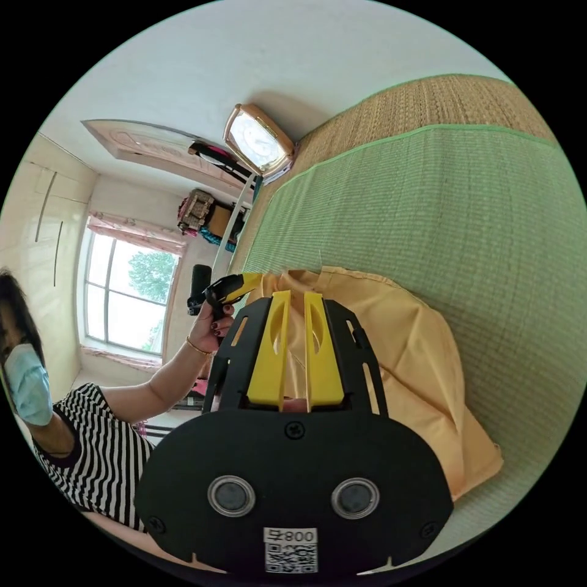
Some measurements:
**Question:** Distance of point column 414, row 380 from the lens?
A. 13.6 centimeters
B. 7.8 centimeters
C. 23.7 centimeters
D. 4.5 centimeters
**Answer:** A. 13.6 centimeters

**Question:** Given 100 centimeters, is point column 295, row 148 nearer the camera than that?
A. Yes
B. No
**Answer:** A. Yes

**Question:** Tell me how much more distant point column 325, row 203 is than point column 431, row 264.
A. 35.1 centimeters
B. 19.3 centimeters
C. 63.9 centimeters
**Answer:** B. 19.3 centimeters

